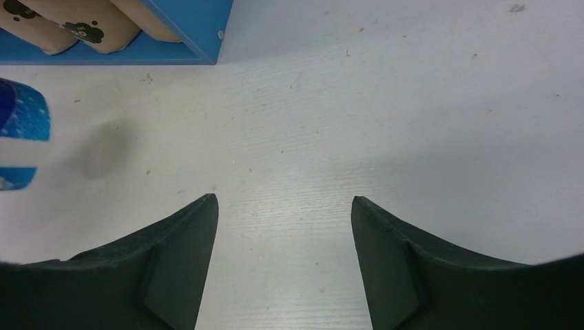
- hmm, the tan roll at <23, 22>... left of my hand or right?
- Left
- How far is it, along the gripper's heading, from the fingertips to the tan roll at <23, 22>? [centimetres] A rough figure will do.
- Approx. 30 centimetres
